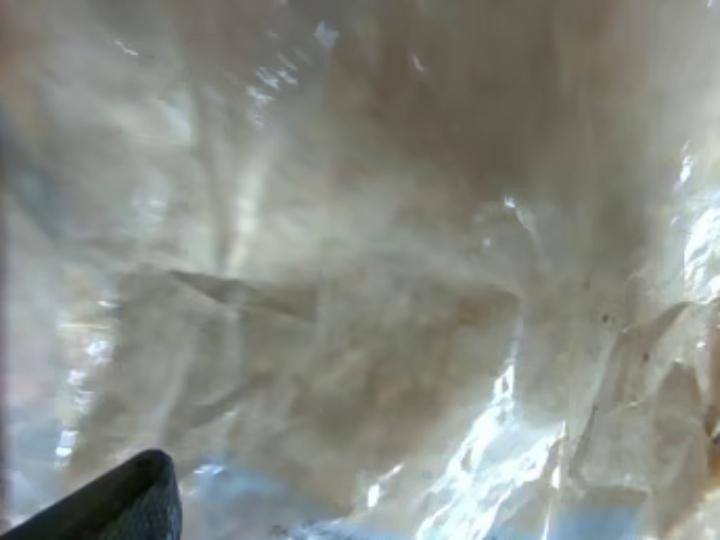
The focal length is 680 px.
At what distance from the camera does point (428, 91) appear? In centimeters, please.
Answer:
It's 10.2 centimeters away.
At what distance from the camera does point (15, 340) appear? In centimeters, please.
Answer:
It's 13.6 centimeters away.
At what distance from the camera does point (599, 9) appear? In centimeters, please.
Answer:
It's 9.5 centimeters away.
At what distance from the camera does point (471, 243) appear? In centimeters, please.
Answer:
It's 11.3 centimeters away.
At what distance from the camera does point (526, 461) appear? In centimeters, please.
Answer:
It's 12.5 centimeters away.
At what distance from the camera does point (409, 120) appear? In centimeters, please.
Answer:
It's 10.5 centimeters away.
